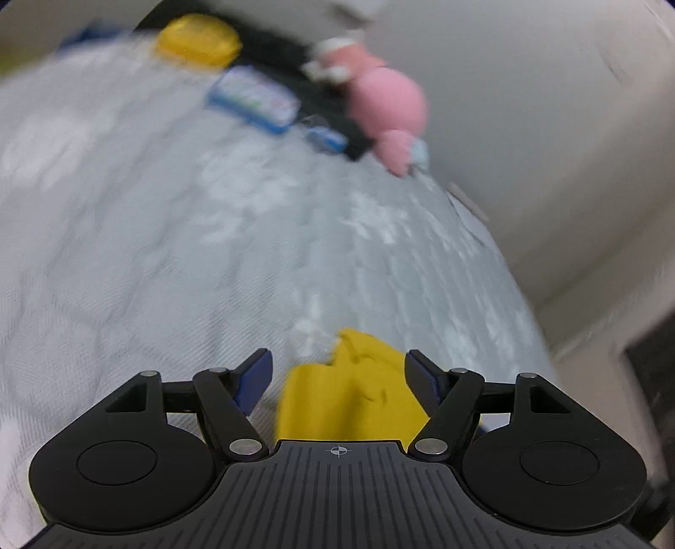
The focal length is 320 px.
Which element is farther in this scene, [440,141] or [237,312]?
[440,141]

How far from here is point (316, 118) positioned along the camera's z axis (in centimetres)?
54.7

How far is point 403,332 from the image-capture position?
1.265 feet

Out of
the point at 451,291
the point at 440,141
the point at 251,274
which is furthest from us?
the point at 440,141

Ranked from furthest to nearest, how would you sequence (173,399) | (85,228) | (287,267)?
(287,267), (85,228), (173,399)

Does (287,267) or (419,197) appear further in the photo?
(419,197)

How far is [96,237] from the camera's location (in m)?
0.188

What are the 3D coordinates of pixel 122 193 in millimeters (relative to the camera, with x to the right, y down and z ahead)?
(-190, -76, 226)

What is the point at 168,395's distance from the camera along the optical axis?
0.084 meters

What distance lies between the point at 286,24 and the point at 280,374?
109.3 cm

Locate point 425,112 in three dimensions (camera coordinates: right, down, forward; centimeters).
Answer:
(26.1, -49.3, 82.2)

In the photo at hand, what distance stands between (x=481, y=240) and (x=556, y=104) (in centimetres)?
69.4

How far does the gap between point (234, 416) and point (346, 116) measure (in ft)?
2.223

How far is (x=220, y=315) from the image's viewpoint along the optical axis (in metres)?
0.230

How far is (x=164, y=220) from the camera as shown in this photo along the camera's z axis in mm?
244

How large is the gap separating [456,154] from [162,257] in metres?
1.174

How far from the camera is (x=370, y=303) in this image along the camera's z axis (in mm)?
375

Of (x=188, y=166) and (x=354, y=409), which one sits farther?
(x=188, y=166)

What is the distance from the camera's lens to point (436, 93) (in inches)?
37.83

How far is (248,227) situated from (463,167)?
110.1cm

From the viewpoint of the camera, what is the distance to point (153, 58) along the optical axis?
0.384 m

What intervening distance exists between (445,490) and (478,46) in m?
1.253

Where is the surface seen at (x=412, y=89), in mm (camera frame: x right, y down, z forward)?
(214, -541, 768)
